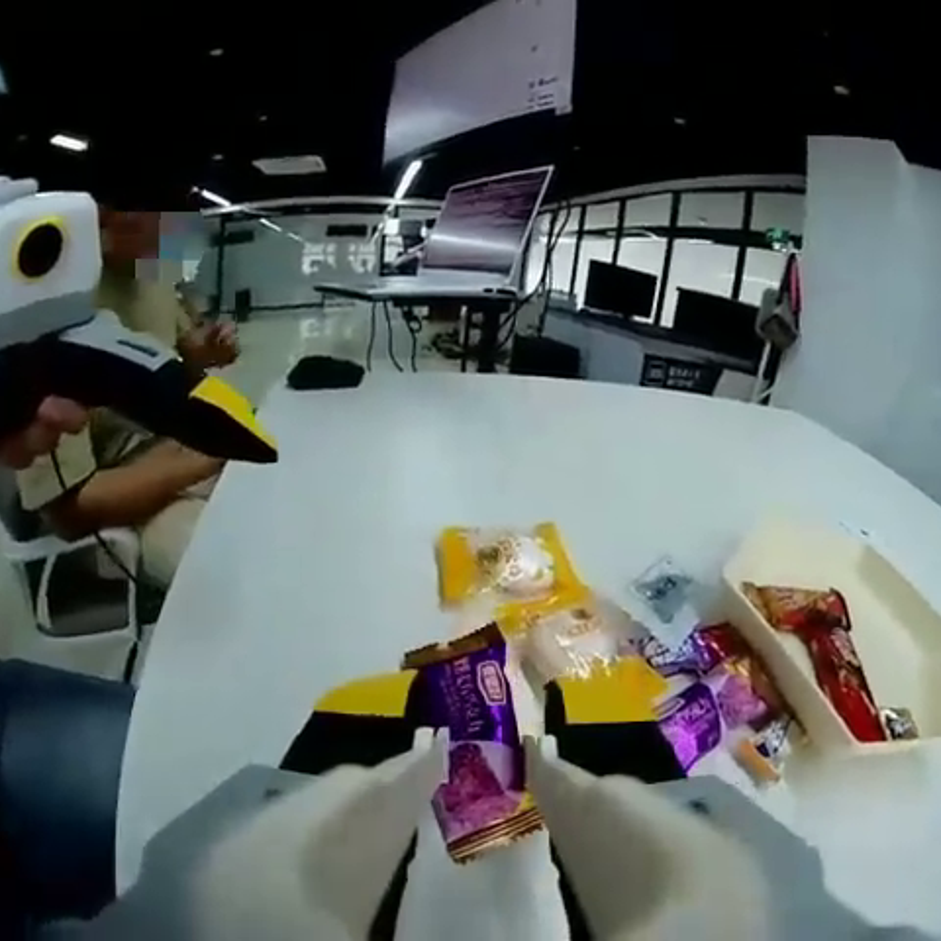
the yellow packet near (514,563) is the destination; in depth from the camera, the purple packet near (483,808) goes farther
the on-screen vertical direction for getting the yellow packet near (514,563) to the purple packet near (483,808) is down
